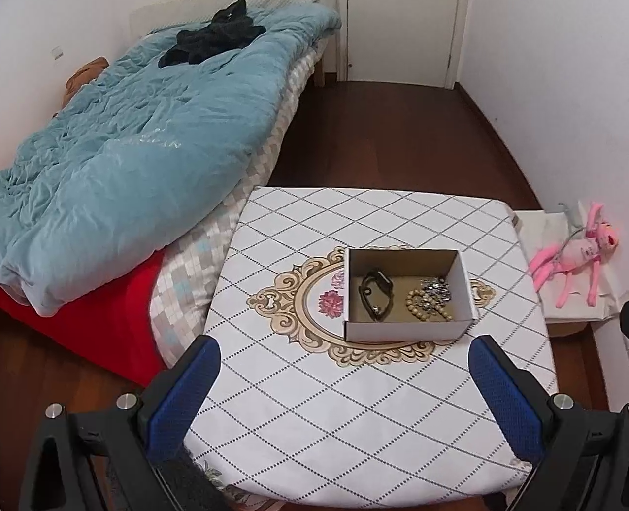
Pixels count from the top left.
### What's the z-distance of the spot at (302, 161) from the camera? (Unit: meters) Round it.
1.43

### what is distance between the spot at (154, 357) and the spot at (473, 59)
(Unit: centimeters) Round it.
232

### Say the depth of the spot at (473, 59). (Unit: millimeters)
1549

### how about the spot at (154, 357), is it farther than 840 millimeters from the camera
no

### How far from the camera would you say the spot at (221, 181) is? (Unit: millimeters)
556

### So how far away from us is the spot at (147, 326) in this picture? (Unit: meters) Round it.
0.43

